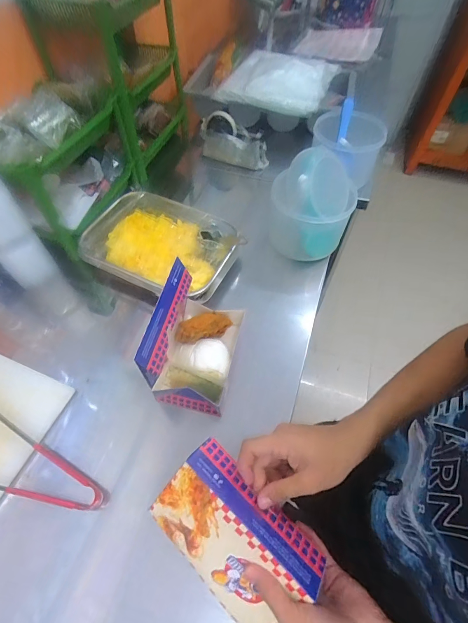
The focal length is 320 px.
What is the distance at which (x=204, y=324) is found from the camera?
0.536 metres

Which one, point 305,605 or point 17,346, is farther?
point 17,346

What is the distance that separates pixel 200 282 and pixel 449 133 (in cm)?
211.9

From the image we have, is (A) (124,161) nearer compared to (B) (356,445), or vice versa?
(B) (356,445)

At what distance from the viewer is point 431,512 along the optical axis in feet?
0.809

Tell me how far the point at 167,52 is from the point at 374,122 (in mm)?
582

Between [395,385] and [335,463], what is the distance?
131 mm

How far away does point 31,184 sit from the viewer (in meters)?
0.547

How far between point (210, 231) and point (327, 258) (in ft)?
0.823

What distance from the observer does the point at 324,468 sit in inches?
13.17

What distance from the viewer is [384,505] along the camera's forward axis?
31.1cm

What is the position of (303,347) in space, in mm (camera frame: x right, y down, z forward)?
(180, 94, 830)

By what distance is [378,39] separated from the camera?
1.189 metres

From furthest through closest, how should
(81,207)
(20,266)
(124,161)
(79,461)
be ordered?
(124,161) > (81,207) > (20,266) > (79,461)

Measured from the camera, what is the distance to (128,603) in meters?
0.386

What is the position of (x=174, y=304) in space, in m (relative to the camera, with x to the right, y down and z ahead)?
(-0.088, -0.011, 0.472)

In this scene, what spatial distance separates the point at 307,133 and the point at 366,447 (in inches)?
37.46

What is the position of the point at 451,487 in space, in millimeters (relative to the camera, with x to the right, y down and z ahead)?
(159, 129, 234)

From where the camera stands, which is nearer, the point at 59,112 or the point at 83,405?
the point at 83,405

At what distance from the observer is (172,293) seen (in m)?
0.471

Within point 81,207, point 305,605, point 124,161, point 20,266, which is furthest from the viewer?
point 124,161

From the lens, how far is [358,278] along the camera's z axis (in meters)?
2.034

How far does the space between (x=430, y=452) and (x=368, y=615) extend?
16.8 centimetres
